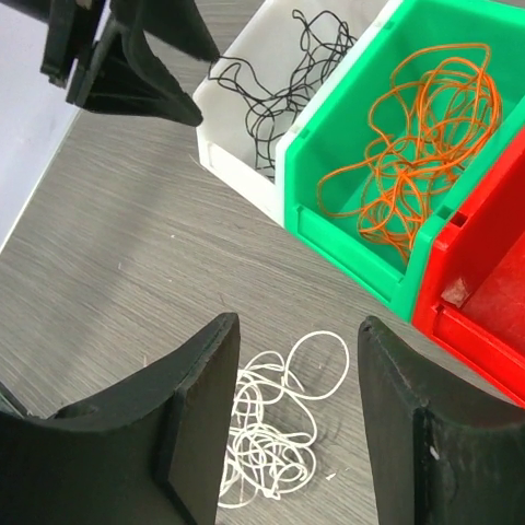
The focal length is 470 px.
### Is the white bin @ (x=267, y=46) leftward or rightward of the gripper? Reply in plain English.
The white bin? left.

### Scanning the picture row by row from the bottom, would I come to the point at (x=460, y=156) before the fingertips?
No.

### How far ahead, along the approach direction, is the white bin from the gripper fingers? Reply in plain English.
307 millimeters more.

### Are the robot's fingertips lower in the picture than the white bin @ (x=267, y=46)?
Yes.

